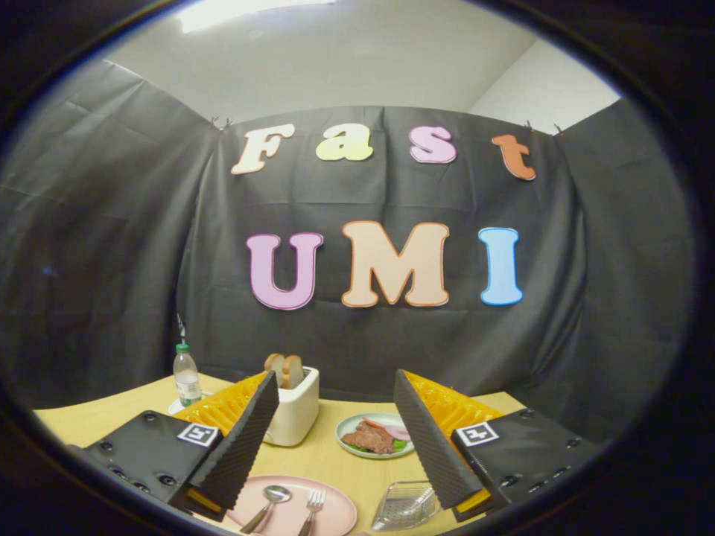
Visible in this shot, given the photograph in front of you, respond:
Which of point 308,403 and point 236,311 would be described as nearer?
point 308,403

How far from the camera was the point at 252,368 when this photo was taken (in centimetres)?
76.5

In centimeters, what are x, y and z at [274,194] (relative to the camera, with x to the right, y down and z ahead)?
(-30.7, -31.9, 84.1)

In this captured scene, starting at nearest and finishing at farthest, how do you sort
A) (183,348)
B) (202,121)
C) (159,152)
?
(183,348) < (159,152) < (202,121)

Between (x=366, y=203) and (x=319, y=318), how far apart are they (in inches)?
18.18

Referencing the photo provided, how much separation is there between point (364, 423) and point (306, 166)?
968 mm

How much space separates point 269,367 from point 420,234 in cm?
61.5

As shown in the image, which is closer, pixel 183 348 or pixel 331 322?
pixel 183 348

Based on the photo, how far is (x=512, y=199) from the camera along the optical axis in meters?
0.74

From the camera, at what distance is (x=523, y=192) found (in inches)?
29.00

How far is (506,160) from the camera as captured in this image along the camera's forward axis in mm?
760

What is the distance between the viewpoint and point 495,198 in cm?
74.8

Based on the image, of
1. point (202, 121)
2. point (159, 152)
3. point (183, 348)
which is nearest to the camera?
point (183, 348)

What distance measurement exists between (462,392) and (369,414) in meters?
0.37

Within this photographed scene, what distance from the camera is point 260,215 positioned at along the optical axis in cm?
83.6

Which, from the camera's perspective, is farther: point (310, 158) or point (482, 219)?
point (310, 158)

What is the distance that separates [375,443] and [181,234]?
3.545 ft

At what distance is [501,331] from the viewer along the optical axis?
0.69m

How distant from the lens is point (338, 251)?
785 mm

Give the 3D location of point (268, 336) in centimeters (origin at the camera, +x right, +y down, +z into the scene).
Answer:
(-30.7, 27.3, 77.4)

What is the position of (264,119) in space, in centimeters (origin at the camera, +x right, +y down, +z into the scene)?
(-44.0, -84.4, 91.5)

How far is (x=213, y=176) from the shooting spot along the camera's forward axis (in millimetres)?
884

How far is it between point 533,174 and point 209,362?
62.91 inches
